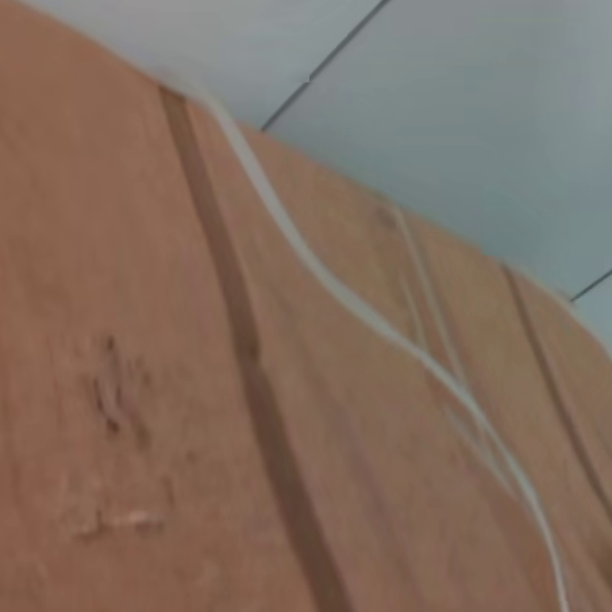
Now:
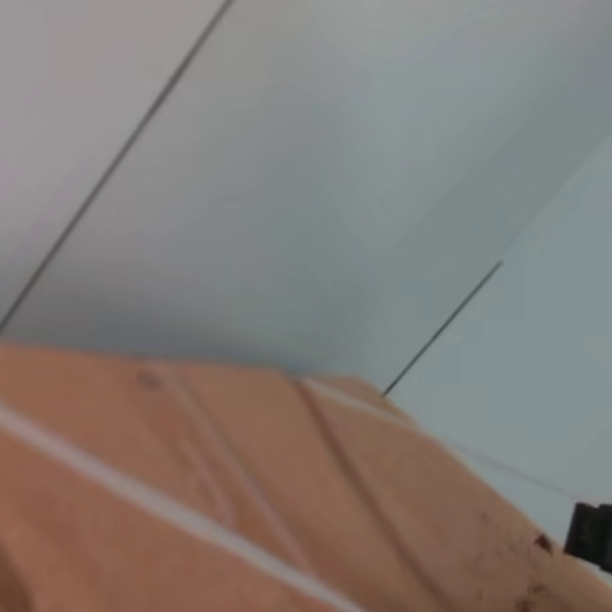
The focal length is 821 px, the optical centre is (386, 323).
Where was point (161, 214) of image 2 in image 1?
[386, 90]
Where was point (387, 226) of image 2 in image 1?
[600, 141]
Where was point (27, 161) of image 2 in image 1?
[279, 16]
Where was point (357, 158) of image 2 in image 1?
[589, 64]
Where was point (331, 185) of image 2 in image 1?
[555, 89]
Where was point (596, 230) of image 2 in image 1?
out of view
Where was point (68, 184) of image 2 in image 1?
[309, 45]
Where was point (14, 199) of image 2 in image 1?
[259, 52]
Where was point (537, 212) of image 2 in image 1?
out of view
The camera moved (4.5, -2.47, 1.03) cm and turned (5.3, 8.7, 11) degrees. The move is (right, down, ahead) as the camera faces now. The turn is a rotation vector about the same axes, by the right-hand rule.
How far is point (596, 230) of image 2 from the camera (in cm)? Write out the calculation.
In image 1: out of view, so can't triangulate
Depth by eye ~ 74.0 cm
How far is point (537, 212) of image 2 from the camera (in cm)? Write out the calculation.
In image 1: out of view, so can't triangulate
Depth by eye ~ 76.2 cm
